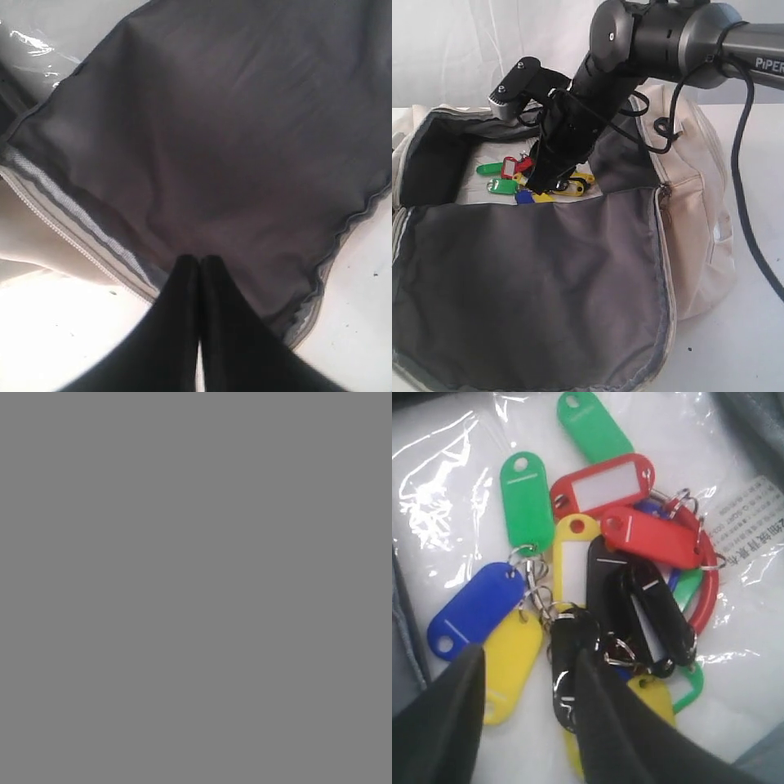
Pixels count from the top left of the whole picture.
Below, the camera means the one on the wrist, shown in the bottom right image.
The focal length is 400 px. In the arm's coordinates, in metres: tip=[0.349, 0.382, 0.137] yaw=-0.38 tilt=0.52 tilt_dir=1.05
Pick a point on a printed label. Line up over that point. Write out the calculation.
Printed label: pixel (762, 514)
Where the gripper would land: (520, 665)
Error right in the picture: about 0.106 m
Error up in the picture: about 0.067 m
Picture right, in the arm's axes = (cos(yaw), sin(yaw)) = (cos(-0.38), sin(-0.38)) = (0.929, -0.371)
Picture up, in the arm's axes = (-sin(yaw), cos(yaw)) = (0.371, 0.929)
Move = error right * picture right + error up * picture up = 0.106 * (0.929, -0.371) + 0.067 * (0.371, 0.929) = (0.123, 0.023) m
New position = tip + move = (0.349, 0.382) + (0.123, 0.023) = (0.472, 0.405) m
Distance to move = sqrt(0.123^2 + 0.023^2) = 0.125 m
Lined up before the move (within 0.02 m)? 0.125 >= 0.02, so no
